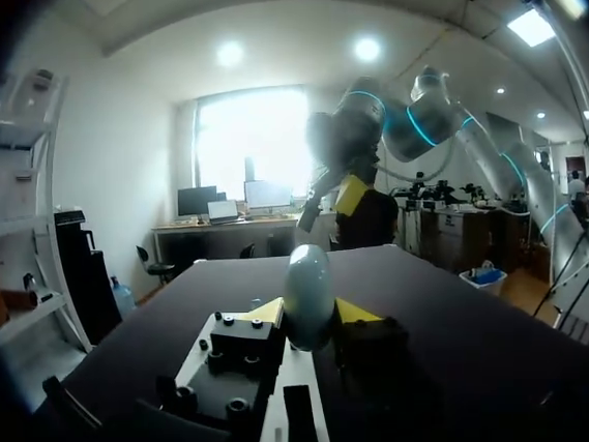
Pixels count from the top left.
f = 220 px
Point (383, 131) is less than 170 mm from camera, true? no
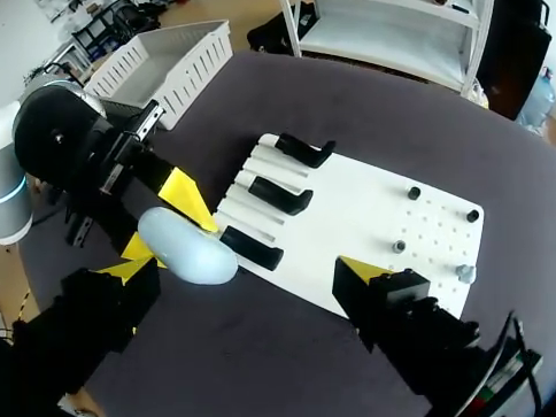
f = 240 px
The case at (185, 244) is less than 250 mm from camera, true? yes
